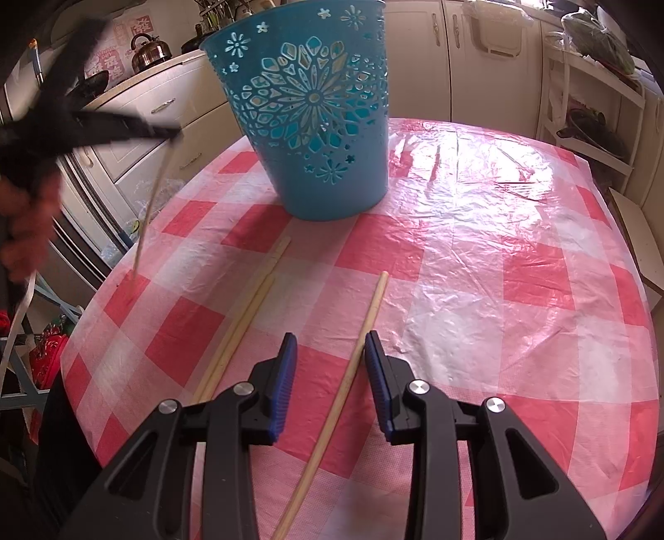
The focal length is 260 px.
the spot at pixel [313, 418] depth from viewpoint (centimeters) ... 11.0
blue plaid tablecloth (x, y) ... not found
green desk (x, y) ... green desk not visible
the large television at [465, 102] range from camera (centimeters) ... not visible
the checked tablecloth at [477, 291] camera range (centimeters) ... 13.4
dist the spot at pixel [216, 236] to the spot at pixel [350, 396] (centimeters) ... 18.3
